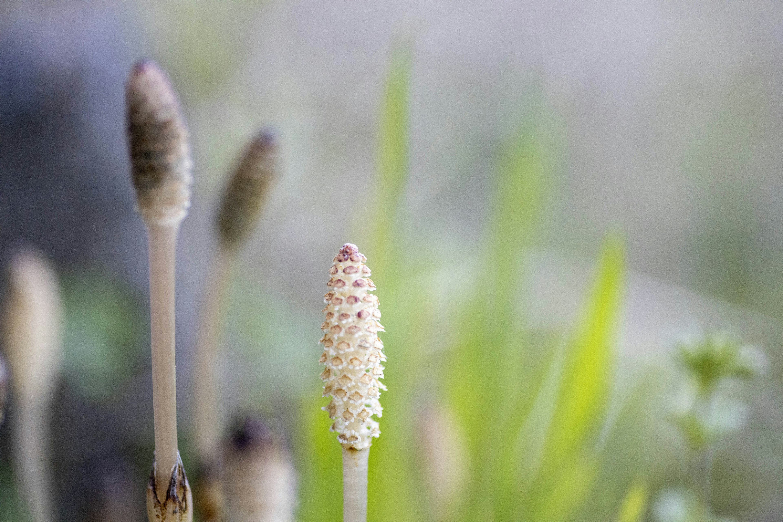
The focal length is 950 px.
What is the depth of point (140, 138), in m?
0.14
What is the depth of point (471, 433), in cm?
29.9
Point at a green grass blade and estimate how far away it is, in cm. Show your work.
Pixel: (590, 361)
Endpoints: (562, 461), (618, 240)
Size in pixels = sqrt((618 - 562)**2 + (461 - 240)**2) = 228 px
True size ~ 6.0 cm
Depth = focal length * true size / size in pixels = 950 * 6.0 / 228 = 25.0 cm
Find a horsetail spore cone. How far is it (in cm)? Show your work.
Pixel: (158, 145)
Endpoints: (146, 59), (167, 222)
Size in pixels = sqrt((167 - 146)**2 + (222 - 59)**2) = 164 px
True size ~ 2.3 cm
Depth = focal length * true size / size in pixels = 950 * 2.3 / 164 = 13.3 cm
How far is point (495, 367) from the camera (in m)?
0.26
